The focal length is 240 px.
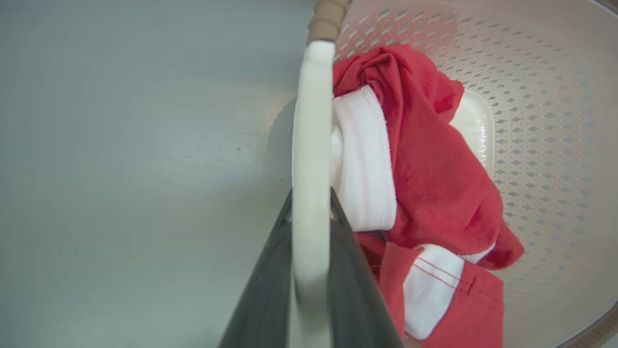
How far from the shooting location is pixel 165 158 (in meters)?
0.19

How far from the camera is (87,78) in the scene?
0.17 meters

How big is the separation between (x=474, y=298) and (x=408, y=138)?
9.8 cm

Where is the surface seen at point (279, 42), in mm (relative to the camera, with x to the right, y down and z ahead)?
(-25, -125, 203)

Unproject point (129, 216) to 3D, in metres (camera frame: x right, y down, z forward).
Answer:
(-0.140, 0.024, 0.180)

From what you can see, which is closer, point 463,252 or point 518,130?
point 463,252

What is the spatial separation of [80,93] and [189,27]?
96 millimetres

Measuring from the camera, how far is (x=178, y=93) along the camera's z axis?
186 mm

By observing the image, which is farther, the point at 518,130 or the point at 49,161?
the point at 518,130

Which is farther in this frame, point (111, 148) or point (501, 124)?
point (501, 124)

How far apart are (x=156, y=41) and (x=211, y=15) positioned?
48mm

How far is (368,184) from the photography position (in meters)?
0.14

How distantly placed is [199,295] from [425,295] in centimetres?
17.9

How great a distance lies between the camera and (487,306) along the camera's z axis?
130 millimetres

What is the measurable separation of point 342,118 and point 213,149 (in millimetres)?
116

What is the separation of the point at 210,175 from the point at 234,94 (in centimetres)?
7.2

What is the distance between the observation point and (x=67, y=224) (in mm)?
170

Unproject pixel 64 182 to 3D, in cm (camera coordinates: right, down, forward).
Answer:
(-18.3, -0.2, 16.8)

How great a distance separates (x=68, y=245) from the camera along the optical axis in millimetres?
171

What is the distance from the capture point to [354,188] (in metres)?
0.14

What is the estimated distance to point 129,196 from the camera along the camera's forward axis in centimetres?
17.9
